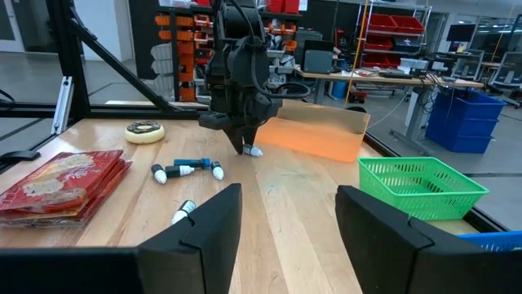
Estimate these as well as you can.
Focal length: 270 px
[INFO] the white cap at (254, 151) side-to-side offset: 1 in left
